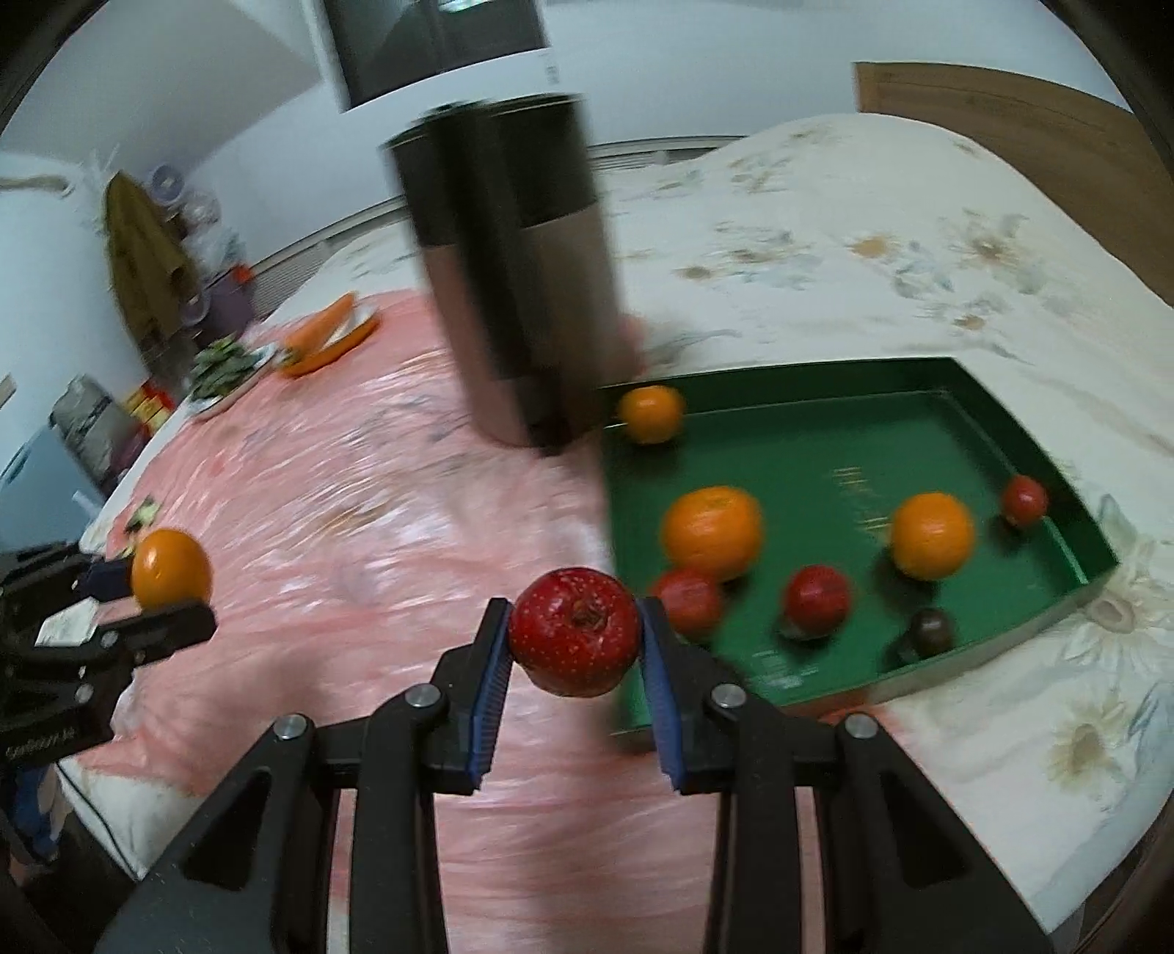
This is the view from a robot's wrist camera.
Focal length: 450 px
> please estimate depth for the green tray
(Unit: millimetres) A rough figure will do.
approximately 253 mm
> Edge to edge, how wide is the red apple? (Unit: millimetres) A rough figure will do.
approximately 31 mm
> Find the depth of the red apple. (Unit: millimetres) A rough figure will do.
approximately 97 mm
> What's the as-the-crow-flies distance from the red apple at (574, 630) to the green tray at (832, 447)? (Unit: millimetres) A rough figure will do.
approximately 234 mm
